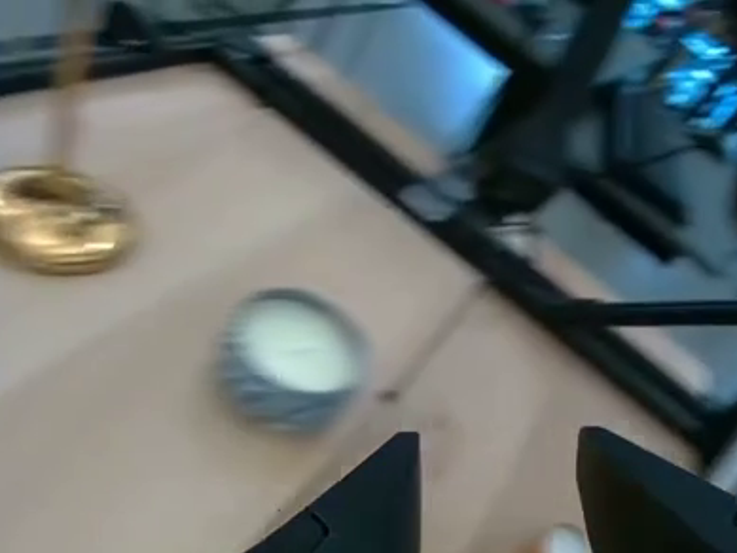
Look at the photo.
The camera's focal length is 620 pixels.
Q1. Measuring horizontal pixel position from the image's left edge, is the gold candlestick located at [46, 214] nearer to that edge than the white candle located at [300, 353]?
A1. yes

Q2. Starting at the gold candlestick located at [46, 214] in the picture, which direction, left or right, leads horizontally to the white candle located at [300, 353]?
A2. right

